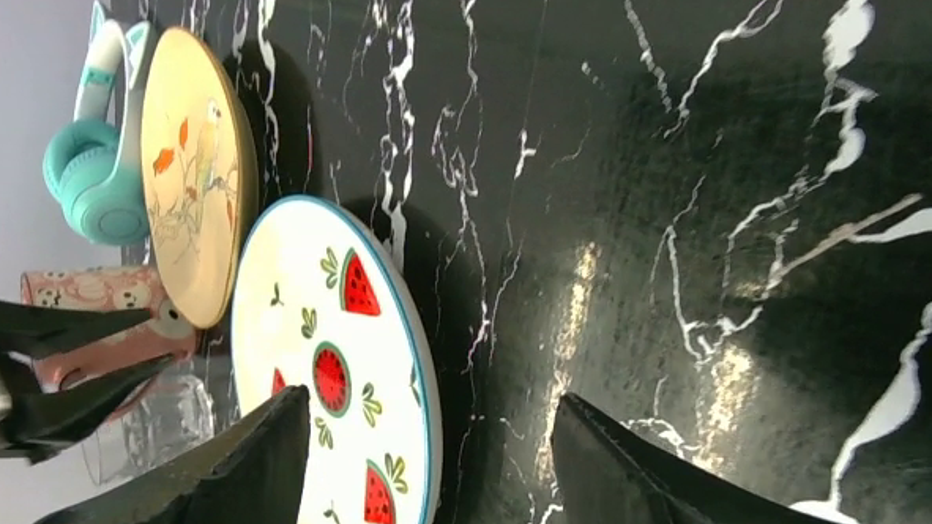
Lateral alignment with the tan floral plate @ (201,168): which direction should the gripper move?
left

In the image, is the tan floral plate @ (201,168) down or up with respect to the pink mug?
up

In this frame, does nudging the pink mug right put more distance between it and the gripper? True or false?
false

